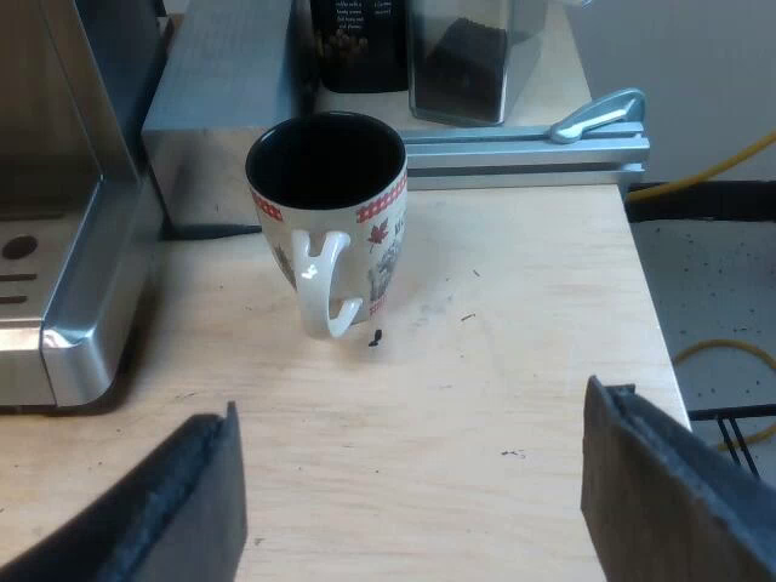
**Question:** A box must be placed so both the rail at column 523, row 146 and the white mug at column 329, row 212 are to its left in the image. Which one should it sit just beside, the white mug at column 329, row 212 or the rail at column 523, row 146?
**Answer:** the rail

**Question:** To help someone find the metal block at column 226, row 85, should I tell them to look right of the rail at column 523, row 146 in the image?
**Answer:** no

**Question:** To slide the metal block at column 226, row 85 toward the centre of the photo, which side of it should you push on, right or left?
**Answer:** left

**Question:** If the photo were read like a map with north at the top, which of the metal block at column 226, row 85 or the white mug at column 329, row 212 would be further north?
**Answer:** the metal block

